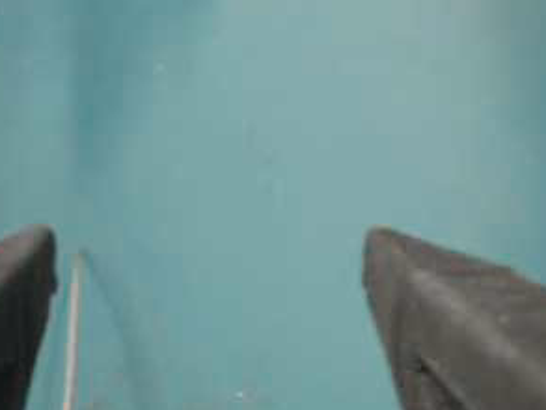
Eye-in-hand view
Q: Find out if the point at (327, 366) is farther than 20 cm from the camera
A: yes
